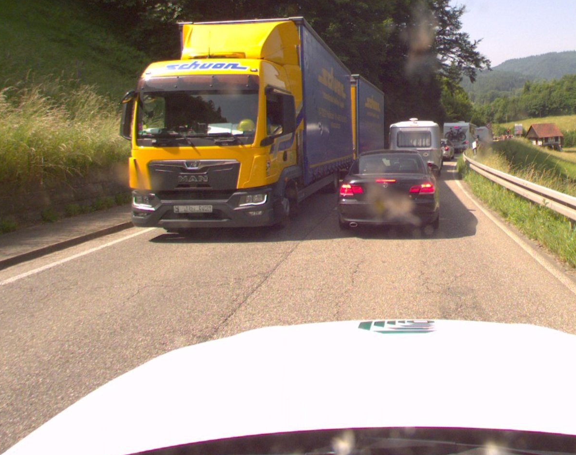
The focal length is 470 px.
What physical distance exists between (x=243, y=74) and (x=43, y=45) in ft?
80.4

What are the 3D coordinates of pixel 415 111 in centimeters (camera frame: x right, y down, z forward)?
(1473, -1290, 5106)

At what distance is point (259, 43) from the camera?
893 cm

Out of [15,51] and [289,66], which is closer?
[289,66]

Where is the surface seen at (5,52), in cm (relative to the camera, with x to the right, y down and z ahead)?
(-1159, -743, 2185)

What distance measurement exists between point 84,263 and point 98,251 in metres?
0.69

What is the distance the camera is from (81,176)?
11.2m

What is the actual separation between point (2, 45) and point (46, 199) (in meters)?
17.0

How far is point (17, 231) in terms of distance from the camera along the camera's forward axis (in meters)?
9.47

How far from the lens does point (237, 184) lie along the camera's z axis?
8039 mm

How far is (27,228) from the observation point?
9615 mm

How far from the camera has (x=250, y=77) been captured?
7930 millimetres

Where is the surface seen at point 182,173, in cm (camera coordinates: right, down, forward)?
(-165, -91, 828)

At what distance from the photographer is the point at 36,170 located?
1012cm

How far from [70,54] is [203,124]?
74.9 feet

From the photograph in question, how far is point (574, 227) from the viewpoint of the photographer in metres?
5.83

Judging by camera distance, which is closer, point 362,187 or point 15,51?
point 362,187

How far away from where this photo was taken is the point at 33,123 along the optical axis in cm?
1022

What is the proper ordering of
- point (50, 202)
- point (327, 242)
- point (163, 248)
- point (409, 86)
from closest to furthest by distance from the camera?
point (327, 242) < point (163, 248) < point (50, 202) < point (409, 86)

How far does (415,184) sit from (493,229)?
5.29ft

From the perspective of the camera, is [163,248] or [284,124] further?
[284,124]

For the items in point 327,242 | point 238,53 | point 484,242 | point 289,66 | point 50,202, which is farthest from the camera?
point 50,202

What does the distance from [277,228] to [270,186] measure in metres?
0.94
